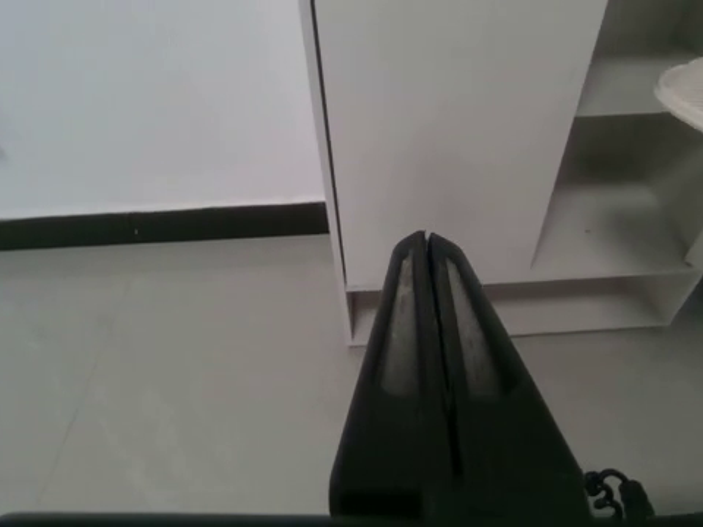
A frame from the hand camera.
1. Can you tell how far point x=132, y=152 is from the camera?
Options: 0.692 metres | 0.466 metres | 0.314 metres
0.692 metres
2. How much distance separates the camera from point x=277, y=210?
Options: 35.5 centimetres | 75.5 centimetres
75.5 centimetres
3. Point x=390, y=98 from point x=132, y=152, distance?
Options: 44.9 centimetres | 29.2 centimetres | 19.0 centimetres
44.9 centimetres
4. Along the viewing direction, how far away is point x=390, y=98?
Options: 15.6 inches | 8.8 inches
15.6 inches
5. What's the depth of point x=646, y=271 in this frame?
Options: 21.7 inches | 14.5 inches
21.7 inches
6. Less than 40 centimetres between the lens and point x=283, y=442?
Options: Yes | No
No
